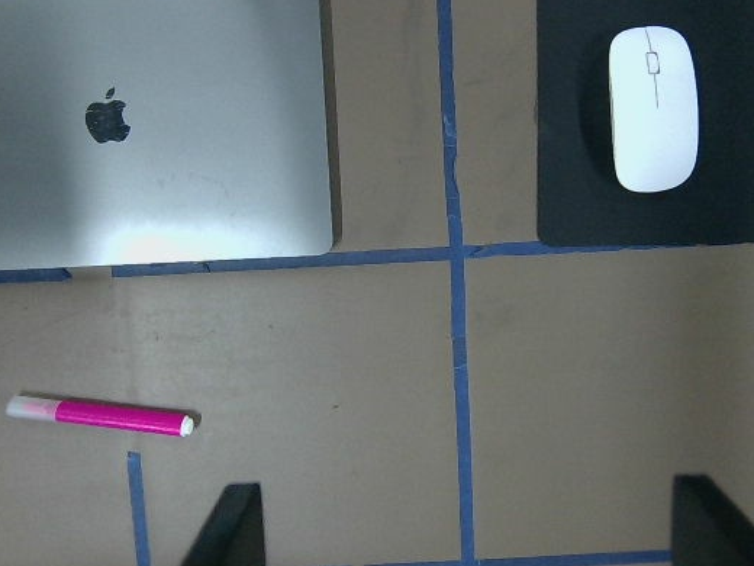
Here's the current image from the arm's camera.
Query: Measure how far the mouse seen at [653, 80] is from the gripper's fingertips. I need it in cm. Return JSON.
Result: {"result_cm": 36.8}
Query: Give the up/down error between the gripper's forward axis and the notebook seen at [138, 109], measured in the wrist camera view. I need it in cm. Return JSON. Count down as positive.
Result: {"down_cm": -12.1}
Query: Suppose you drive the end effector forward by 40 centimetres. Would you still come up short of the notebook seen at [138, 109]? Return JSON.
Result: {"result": false}
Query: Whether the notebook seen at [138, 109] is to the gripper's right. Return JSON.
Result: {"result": false}
